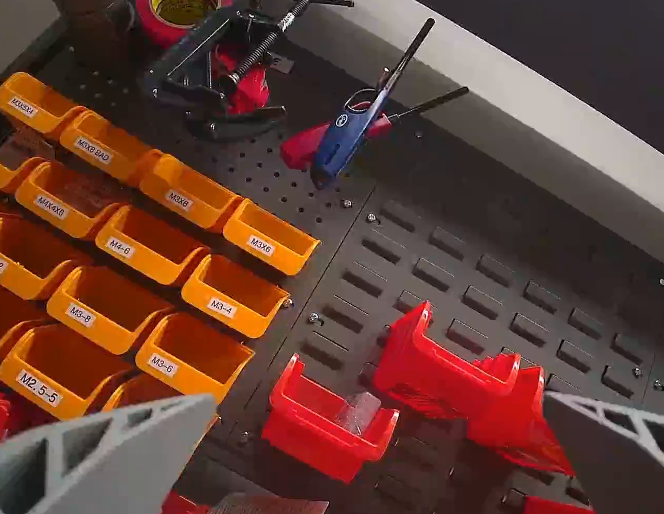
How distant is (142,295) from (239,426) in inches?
6.83

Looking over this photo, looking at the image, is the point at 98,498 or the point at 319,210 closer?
the point at 98,498

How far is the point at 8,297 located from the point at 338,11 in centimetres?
71.2

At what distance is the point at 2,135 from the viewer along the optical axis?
46.5cm

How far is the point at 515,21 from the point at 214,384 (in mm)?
646

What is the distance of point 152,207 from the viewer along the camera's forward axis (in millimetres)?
581

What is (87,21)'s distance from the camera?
1.898ft

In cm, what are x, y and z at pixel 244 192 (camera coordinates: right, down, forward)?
(-11.0, -7.9, 63.7)

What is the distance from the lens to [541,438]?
0.44m

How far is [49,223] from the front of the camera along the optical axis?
541mm

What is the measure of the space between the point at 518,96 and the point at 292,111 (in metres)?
0.46

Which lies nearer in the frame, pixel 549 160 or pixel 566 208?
pixel 566 208

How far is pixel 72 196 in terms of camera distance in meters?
0.54

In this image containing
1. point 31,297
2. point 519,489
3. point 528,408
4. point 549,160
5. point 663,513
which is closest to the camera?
point 663,513

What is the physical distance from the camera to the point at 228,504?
47.9 cm

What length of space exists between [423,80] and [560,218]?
0.35m

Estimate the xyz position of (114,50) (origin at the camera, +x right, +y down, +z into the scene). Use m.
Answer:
(-0.280, -0.263, 0.639)

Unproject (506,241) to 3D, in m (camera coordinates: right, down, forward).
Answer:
(0.235, -0.020, 0.669)

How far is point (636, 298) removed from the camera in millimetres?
675

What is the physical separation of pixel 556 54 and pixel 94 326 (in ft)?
2.34

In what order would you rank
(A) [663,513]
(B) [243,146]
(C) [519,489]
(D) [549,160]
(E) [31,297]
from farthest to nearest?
(D) [549,160] → (B) [243,146] → (C) [519,489] → (E) [31,297] → (A) [663,513]

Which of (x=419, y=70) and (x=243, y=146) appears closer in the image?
(x=243, y=146)

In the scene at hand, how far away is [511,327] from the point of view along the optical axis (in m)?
0.63
